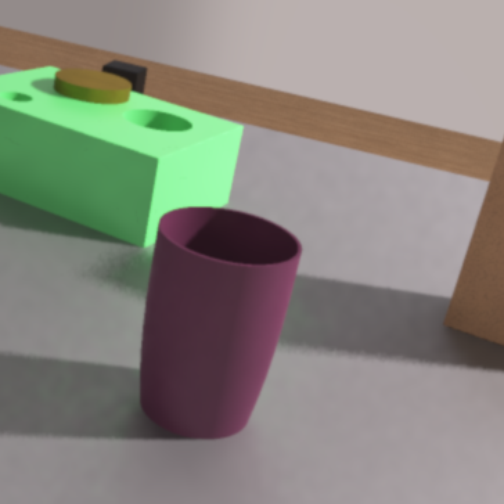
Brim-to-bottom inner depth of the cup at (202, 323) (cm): 7 centimetres
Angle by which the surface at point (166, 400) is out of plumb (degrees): 7°
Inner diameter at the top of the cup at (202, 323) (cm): 5 centimetres
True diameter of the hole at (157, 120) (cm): 4 centimetres
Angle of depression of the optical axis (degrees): 22°
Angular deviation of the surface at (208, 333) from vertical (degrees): 2°
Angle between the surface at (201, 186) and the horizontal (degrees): 90°
